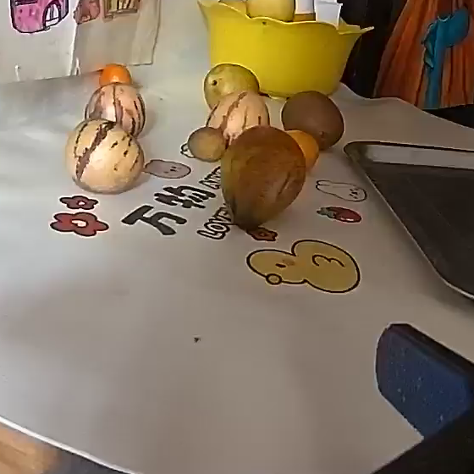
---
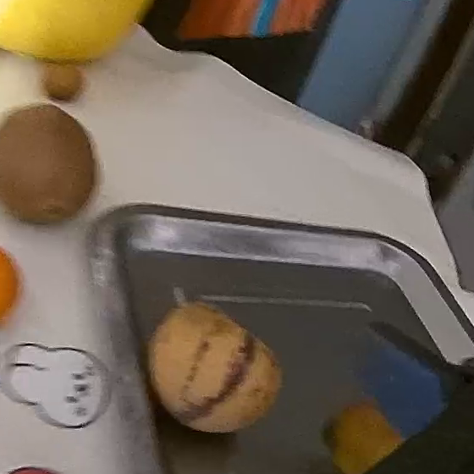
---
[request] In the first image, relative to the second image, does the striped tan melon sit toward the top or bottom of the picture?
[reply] top
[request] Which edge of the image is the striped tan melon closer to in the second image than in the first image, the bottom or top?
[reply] bottom
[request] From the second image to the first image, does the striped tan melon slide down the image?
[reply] no
